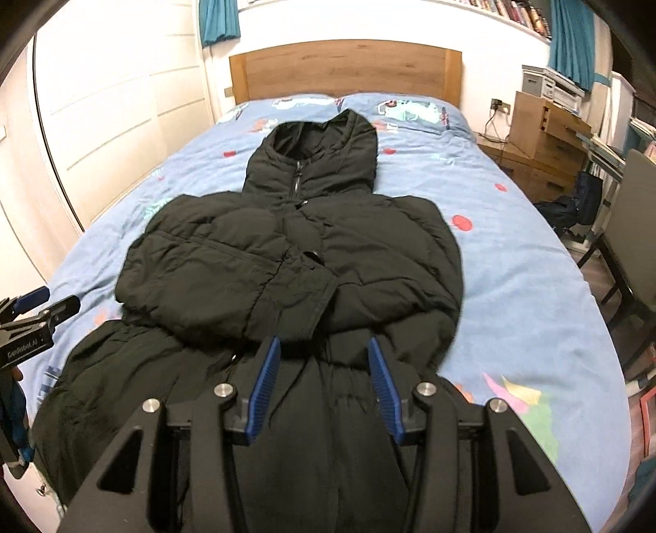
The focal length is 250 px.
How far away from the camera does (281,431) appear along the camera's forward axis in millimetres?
159

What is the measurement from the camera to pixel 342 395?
198mm

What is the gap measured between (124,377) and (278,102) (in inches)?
53.73

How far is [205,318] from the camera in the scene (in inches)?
8.58

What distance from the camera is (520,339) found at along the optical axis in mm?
247

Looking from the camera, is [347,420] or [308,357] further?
[308,357]

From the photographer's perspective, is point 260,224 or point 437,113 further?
point 437,113

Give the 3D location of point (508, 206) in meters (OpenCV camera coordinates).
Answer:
(0.455, -0.171, 0.485)

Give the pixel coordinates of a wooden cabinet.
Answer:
[540,135]

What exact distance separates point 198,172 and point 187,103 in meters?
1.193

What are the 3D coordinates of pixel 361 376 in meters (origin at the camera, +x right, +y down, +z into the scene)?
(0.033, 0.091, 0.213)

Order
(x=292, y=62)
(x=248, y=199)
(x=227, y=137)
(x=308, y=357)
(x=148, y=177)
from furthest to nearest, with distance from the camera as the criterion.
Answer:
(x=292, y=62) → (x=227, y=137) → (x=148, y=177) → (x=248, y=199) → (x=308, y=357)

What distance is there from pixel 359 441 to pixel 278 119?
1.235 meters

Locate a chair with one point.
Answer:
(632, 230)

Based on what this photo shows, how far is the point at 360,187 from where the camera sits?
0.469 metres

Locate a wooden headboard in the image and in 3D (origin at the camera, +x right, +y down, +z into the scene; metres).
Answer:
[344, 69], at (0.129, -1.315, 1.210)

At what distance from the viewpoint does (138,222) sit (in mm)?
514

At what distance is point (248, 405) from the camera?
70 mm

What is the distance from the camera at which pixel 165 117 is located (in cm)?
110.7

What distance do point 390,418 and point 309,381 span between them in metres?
0.139
